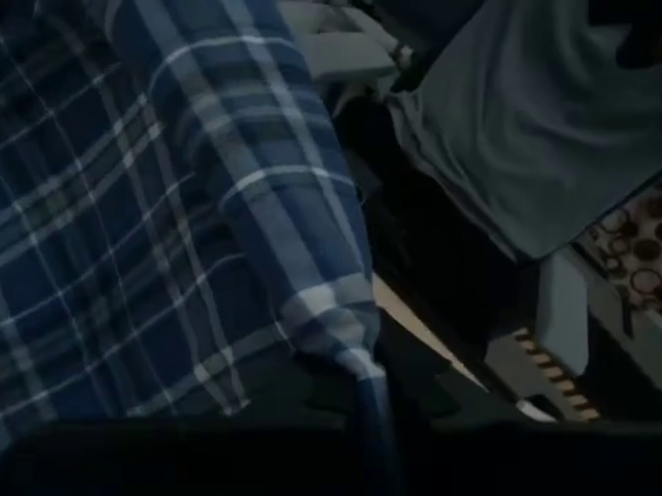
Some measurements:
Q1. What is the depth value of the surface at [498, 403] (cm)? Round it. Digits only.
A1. 6

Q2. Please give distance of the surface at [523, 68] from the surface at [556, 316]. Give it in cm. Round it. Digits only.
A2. 42

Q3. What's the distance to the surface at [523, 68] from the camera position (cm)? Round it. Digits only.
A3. 73

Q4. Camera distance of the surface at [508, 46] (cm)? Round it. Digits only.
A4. 73

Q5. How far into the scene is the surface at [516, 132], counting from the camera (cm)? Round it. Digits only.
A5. 75

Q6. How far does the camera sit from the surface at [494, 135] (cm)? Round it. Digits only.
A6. 76

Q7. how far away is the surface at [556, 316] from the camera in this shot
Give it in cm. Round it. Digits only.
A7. 77

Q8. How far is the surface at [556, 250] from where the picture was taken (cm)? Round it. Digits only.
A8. 86

